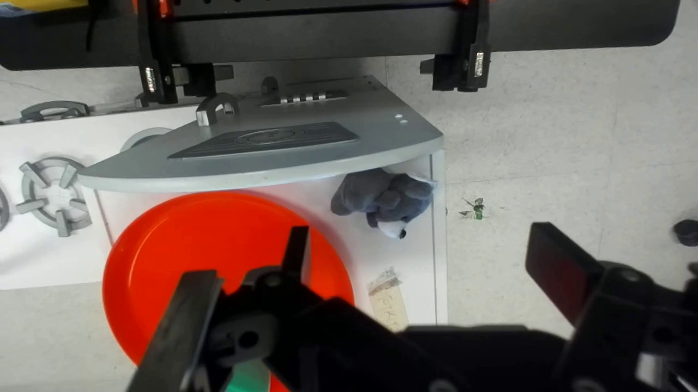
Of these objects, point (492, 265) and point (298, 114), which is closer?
point (298, 114)

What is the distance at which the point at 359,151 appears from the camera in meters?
0.24

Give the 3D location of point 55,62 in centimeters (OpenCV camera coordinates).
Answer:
(-26.5, -12.1, 36.3)

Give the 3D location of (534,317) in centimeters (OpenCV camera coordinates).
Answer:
(60.1, 39.5, 129.3)

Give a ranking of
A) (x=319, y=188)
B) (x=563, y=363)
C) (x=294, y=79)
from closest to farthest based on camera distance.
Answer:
(x=563, y=363)
(x=319, y=188)
(x=294, y=79)

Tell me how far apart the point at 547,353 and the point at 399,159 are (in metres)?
0.17

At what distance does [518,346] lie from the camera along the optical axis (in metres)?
0.09

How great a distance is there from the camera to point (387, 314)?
31.5cm

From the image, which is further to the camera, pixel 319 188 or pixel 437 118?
pixel 437 118

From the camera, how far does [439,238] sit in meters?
0.29

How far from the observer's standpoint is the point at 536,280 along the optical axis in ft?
0.52

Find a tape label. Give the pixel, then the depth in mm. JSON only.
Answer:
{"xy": [387, 305], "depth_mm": 312}

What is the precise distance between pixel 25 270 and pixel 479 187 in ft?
3.47

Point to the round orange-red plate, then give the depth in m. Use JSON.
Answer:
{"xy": [217, 234], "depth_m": 0.289}

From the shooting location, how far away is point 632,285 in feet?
0.36

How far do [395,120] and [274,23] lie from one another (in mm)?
136

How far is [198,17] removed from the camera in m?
0.35

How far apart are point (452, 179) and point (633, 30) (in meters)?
0.78

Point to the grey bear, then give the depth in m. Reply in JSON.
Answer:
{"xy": [381, 199], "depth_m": 0.248}

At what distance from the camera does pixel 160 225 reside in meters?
0.29
